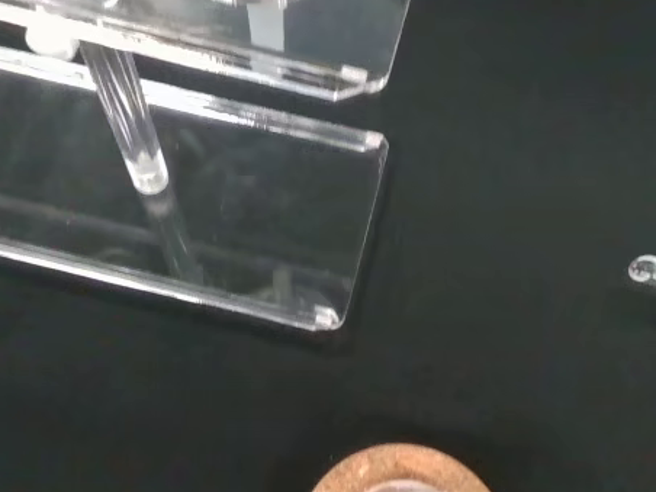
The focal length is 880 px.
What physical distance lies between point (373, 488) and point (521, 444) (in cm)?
7.3

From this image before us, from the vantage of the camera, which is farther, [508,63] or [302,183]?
[508,63]

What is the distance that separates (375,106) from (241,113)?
0.063 meters

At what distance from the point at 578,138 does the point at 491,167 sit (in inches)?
1.74

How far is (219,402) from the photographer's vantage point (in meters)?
0.361

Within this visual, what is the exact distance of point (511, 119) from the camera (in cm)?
41.7

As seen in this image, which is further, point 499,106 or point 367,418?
point 499,106

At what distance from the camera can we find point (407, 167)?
0.406m

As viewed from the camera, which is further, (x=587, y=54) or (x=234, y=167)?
(x=587, y=54)

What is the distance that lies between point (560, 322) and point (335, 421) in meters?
0.105

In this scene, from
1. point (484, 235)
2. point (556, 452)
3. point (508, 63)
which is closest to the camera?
point (556, 452)

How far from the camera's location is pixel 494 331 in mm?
377

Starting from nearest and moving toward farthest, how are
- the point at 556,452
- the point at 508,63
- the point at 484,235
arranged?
1. the point at 556,452
2. the point at 484,235
3. the point at 508,63

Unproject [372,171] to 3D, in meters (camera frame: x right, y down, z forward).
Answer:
(0.020, -0.034, 0.403)

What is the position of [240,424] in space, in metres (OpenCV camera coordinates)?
(-0.035, 0.072, 0.358)

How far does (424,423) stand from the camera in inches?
14.21

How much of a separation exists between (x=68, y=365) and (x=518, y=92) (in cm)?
23.9

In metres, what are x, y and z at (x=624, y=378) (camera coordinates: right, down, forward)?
(0.123, 0.055, 0.371)

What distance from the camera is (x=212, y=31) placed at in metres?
0.221

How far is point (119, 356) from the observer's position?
0.367 meters

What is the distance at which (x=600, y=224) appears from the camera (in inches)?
15.64

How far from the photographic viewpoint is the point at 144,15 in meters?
0.223

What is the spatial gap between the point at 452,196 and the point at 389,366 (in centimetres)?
8.5
